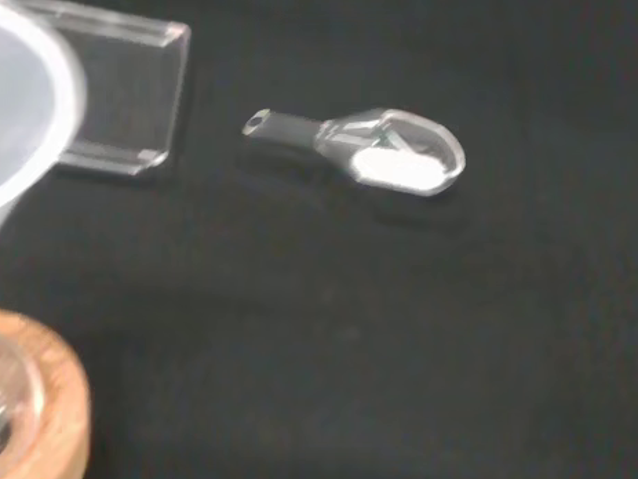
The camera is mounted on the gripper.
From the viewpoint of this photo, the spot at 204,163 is 40 cm away.
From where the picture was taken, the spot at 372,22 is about 49 cm away.
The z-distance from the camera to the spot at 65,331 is 33 cm.
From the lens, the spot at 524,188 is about 43 cm away.
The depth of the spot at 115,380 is 32 cm.
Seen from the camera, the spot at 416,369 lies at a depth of 35 cm.
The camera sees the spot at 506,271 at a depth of 40 cm.
